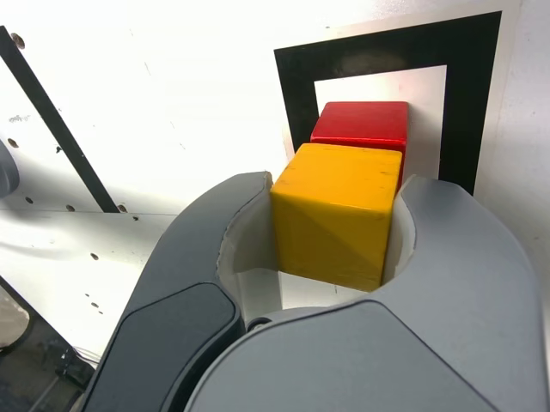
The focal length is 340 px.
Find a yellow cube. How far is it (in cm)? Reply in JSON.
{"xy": [333, 195], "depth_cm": 10.4}
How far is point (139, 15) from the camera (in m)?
0.178
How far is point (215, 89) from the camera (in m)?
0.192
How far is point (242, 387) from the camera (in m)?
0.052
